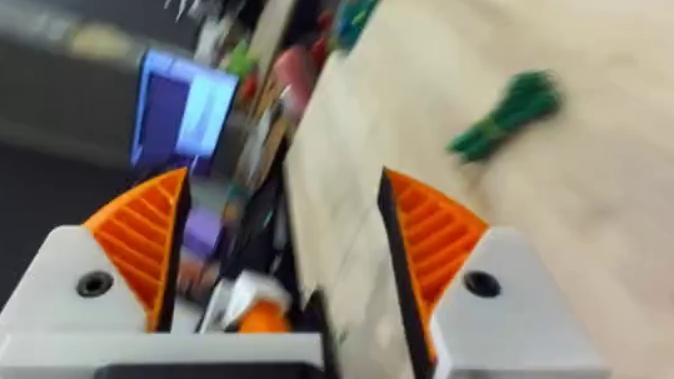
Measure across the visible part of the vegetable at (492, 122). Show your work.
Real size ≈ 9.9 cm
Edges: (450, 151), (553, 82)
Size in the image = √((553 − 450)² + (151 − 82)²) = 124 px
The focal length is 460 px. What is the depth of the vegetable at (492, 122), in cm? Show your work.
Depth = focal length × real size ÷ size in the image = 460 × 9.9 ÷ 124 = 36.7 cm
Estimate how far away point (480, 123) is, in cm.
38.5
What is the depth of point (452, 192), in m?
0.433
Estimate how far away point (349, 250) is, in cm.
61.0
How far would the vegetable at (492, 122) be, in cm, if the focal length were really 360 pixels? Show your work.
Depth = focal length × real size ÷ size in the image = 360 × 9.9 ÷ 124 = 28.7 cm
